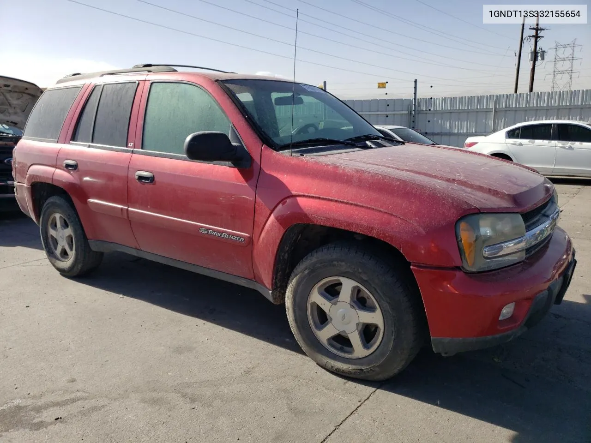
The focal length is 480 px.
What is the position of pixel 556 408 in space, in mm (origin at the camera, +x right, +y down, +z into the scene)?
(1377, 986, 2549)

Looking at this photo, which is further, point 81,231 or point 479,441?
point 81,231

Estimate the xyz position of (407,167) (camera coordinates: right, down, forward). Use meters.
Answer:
(0.66, -0.32, 2.86)

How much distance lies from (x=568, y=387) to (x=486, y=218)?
1.17 meters

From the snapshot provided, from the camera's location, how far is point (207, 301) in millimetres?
4086

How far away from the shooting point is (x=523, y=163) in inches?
442

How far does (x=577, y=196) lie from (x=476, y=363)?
7841mm

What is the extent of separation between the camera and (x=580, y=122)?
432 inches

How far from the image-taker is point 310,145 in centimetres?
326

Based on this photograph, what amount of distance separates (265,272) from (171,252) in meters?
0.94

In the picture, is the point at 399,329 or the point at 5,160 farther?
the point at 5,160

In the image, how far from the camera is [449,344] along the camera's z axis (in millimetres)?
2500

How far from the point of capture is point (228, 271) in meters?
3.32

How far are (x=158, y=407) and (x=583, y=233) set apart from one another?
583cm

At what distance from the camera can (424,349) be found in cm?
328

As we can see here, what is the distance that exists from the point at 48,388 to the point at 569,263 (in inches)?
126

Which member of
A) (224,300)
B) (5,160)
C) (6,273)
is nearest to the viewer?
(224,300)

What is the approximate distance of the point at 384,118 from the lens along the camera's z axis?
1928cm

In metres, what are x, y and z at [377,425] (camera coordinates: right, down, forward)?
(0.42, 1.03, 2.45)

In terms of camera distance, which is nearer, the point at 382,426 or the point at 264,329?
the point at 382,426

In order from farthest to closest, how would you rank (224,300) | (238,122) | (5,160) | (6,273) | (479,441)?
(5,160), (6,273), (224,300), (238,122), (479,441)

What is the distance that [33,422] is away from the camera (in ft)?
8.19

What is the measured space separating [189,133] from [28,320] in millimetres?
1934
